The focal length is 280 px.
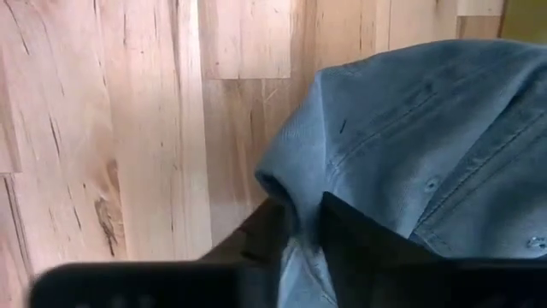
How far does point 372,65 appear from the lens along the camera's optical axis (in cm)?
12.7

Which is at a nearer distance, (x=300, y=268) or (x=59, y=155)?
(x=300, y=268)

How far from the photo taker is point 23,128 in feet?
0.427

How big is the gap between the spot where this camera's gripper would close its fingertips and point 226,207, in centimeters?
5.3

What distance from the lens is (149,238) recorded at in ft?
0.469

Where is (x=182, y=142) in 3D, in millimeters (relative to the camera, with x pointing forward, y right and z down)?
(138, -48, -6)

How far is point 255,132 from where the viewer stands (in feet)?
0.463

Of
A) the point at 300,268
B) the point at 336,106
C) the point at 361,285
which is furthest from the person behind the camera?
the point at 336,106

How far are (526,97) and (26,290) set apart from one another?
10.33 inches

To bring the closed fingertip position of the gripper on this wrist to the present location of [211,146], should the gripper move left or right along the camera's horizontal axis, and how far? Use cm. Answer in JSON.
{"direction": "left", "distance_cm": 4.4}

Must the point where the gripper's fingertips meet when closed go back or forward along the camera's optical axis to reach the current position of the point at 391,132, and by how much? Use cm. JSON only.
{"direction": "forward", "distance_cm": 2.2}

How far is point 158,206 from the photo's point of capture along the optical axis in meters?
0.141

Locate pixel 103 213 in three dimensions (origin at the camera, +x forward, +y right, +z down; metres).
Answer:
(0.139, -0.089, 0.030)

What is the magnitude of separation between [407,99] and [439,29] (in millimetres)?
48

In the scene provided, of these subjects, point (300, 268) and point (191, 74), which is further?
point (191, 74)

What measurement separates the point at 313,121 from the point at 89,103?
0.108 m

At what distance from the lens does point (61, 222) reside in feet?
0.451

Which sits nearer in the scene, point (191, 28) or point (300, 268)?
point (300, 268)

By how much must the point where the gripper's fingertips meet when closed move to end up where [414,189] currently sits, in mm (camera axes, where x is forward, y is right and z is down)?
(18, 53, -2)

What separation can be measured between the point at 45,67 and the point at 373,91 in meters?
0.153

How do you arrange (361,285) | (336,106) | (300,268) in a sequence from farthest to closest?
(336,106)
(300,268)
(361,285)

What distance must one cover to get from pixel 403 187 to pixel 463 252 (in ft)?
0.153

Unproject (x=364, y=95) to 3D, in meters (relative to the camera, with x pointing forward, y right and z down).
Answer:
(0.128, 0.040, -0.027)

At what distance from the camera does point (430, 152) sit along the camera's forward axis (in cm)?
12.6

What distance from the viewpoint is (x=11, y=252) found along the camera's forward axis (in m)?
0.137

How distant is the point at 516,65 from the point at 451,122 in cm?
3.7

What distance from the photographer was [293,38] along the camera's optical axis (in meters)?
0.137
